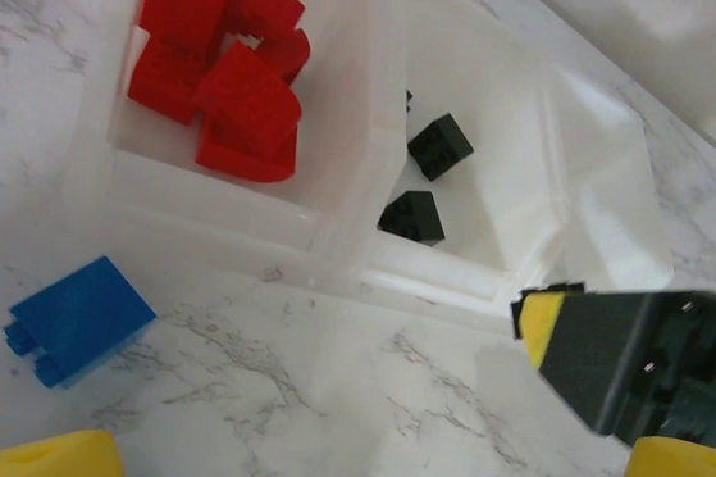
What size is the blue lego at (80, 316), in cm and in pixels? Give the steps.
True span ≈ 4.8 cm
Edge pixels: (30, 353), (128, 283)
Span in pixels = sqrt((128 - 30)^2 + (353 - 283)^2) = 120 px
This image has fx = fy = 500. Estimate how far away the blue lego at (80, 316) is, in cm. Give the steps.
Depth = focal length * true span / span in pixels = 500 * 4.8 / 120 = 20.0 cm
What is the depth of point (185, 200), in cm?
21.2
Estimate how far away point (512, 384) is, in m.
0.34
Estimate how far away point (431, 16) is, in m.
0.30
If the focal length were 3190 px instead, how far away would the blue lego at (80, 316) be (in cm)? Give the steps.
Depth = focal length * true span / span in pixels = 3190 * 4.8 / 120 = 127.6 cm
